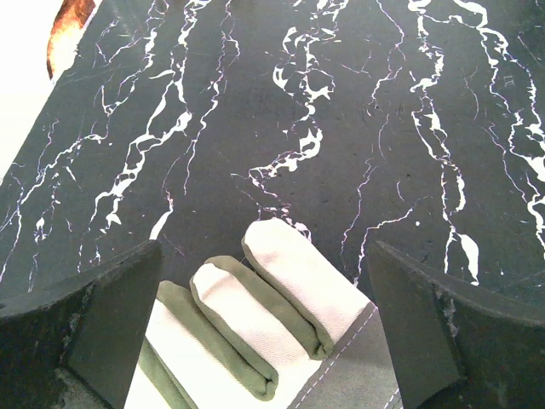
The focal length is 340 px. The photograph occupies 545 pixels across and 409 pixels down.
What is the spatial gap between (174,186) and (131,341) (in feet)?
0.472

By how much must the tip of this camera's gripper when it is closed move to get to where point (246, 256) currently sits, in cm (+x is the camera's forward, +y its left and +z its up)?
(5.5, 1.1, -1.1)

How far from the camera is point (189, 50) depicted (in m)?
0.315

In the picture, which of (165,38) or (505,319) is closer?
(505,319)

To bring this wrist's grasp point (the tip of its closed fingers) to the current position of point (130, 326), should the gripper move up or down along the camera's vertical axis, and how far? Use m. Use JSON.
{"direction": "down", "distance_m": 0.023}

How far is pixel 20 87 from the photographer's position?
354mm

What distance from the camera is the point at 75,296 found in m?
0.085

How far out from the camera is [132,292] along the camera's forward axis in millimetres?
117

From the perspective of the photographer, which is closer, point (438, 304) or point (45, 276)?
point (438, 304)

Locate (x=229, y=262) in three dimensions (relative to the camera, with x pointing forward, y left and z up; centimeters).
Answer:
(19.8, 2.2, -3.3)

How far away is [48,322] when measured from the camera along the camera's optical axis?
73 mm

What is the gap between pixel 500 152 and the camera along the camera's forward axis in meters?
0.224

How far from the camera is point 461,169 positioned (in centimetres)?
22.2

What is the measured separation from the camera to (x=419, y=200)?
0.215 m

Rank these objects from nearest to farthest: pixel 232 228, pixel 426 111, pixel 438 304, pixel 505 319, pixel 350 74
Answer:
pixel 505 319, pixel 438 304, pixel 232 228, pixel 426 111, pixel 350 74

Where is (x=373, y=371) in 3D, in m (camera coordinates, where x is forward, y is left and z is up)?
(0.163, -0.053, -0.081)

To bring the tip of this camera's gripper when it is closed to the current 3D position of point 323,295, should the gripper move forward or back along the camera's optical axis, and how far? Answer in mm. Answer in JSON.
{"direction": "forward", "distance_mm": 35}

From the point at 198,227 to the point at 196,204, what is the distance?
0.019 metres

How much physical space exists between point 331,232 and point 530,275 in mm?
113

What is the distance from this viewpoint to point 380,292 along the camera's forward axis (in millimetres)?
135

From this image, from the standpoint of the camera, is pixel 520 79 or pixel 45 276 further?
pixel 520 79

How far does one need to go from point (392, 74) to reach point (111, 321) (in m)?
0.266

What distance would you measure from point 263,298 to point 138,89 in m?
0.224

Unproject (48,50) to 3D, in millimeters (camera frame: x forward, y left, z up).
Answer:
(386, 254, 183)

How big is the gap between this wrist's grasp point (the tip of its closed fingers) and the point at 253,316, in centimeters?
5.3

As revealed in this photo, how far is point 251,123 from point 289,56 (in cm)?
8.0

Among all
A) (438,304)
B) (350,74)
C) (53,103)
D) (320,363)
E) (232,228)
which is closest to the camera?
(438,304)
